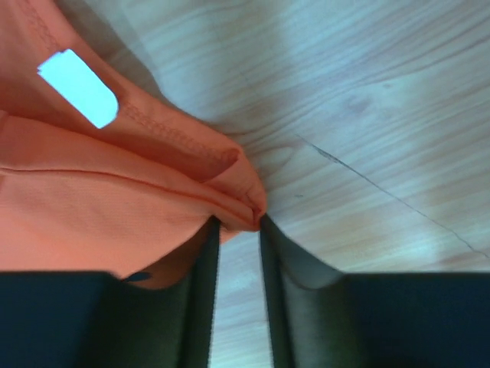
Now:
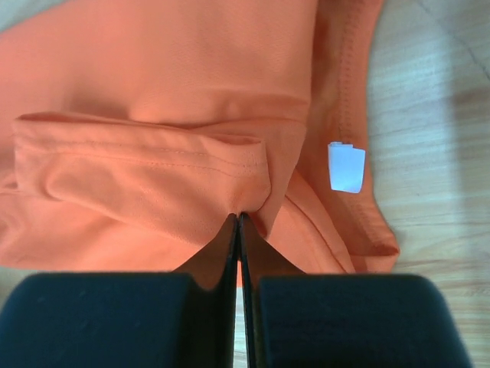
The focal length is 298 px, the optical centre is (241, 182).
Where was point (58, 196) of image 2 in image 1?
out of view
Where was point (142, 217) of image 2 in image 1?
out of view
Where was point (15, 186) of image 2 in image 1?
out of view
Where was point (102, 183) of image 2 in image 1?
out of view
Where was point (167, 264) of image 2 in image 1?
out of view
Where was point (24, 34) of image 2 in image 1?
out of view
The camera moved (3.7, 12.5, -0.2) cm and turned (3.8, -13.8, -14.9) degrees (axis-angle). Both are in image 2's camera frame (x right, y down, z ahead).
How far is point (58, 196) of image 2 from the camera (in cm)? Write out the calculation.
Match in image 1: out of view, so can't triangulate
Depth by eye ≈ 21.2 cm
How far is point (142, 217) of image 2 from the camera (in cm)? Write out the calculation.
Match in image 1: out of view, so can't triangulate
Depth by eye ≈ 19.2 cm
